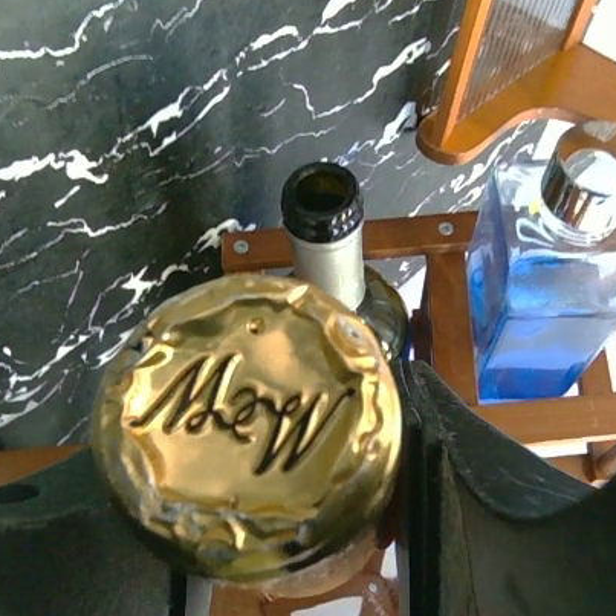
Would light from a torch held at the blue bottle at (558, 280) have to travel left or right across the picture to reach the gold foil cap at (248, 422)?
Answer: left
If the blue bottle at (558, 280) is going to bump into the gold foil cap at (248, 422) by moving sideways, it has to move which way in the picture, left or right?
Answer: left
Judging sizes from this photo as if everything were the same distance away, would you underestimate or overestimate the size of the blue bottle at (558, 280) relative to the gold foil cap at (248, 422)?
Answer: underestimate
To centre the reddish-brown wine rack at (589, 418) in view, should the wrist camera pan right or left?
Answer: right
